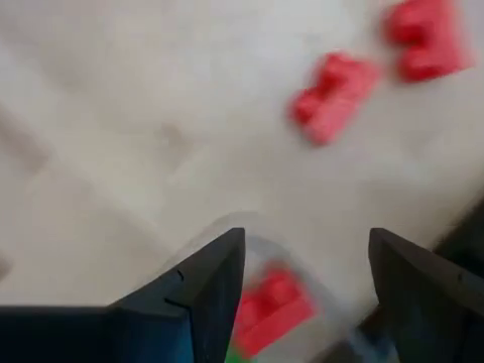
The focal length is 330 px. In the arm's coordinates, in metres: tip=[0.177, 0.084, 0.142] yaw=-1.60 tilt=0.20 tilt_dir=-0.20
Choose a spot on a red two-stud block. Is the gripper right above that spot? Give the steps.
Red two-stud block: pixel (327, 104)
Going straight down, the gripper lands at: (284, 174)
Offset right in the picture ≈ 0.027 m
Offset up in the picture ≈ 0.053 m
Picture right, in the arm's axes = (cos(yaw), sin(yaw)) = (cos(-1.60), sin(-1.60)) = (-0.029, -1.000)
Picture up, in the arm's axes = (-sin(yaw), cos(yaw)) = (1.000, -0.029)
Move = offset right · picture right + offset up · picture up = 0.027 · (-0.029, -1.000) + 0.053 · (1.000, -0.029) = (0.052, -0.029) m
New position = tip + move = (0.177, 0.084) + (0.052, -0.029) = (0.229, 0.055) m
Length of the move = √(0.052² + (-0.029)²) = 0.060 m
Lined up (within 0.02 m)? 0.060 ≥ 0.02, so no
